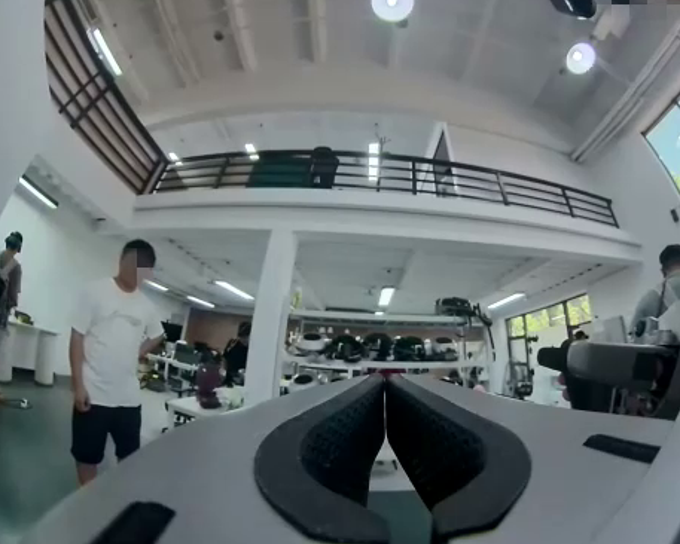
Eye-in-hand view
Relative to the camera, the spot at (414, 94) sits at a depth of 10.6 ft.
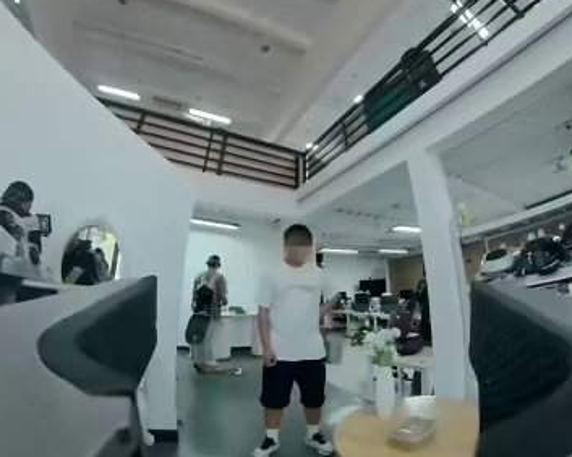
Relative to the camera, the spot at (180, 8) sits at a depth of 11.8 ft.
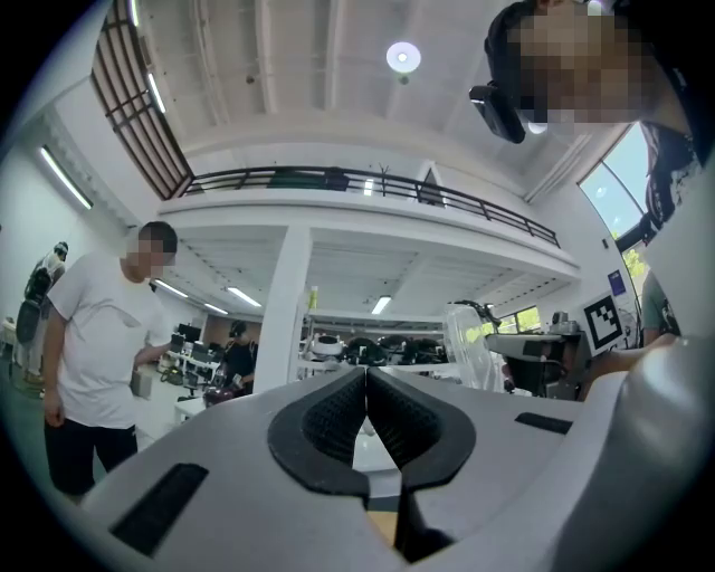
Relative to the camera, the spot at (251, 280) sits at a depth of 11.0 ft.
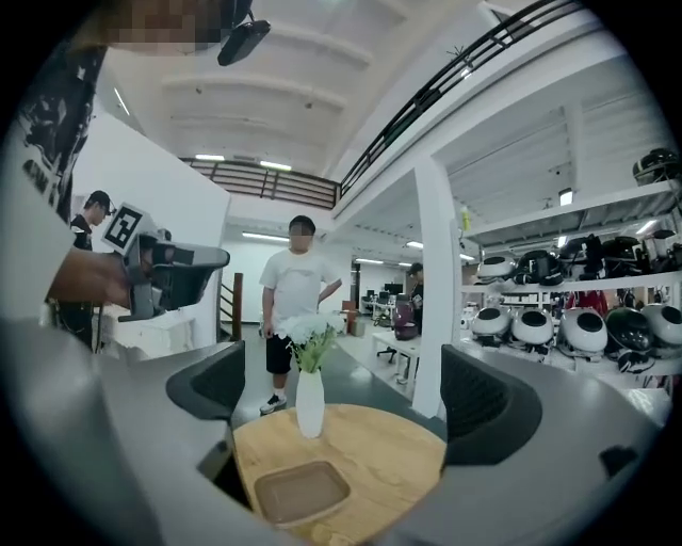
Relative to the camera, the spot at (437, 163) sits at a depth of 4.1 ft.
